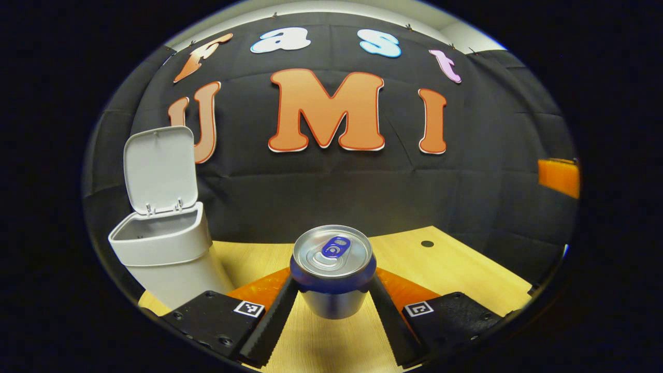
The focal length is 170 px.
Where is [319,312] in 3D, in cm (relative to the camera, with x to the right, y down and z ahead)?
(-1.0, 13.6, 11.9)

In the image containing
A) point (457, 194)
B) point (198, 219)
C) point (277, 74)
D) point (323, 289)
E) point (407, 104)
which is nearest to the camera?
point (323, 289)

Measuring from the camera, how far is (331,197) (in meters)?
0.574

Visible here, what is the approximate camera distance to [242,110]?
0.434 m

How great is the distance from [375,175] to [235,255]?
2.053ft

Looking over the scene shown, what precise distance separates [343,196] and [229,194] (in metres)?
0.412

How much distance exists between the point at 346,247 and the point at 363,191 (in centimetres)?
48.9

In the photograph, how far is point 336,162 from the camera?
53.7 cm

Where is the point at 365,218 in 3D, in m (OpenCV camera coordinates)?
(0.137, 0.128, 0.625)

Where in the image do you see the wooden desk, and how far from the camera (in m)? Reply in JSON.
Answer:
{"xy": [450, 270], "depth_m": 0.378}

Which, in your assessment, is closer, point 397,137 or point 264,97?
point 264,97

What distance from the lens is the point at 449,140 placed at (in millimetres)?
530

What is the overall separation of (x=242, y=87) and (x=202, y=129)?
220mm

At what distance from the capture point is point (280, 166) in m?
0.513

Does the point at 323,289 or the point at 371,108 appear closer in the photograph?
the point at 323,289

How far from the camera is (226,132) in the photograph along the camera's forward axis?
17.62 inches

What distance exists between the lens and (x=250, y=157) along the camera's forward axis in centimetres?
48.8

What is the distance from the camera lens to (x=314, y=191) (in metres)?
0.559
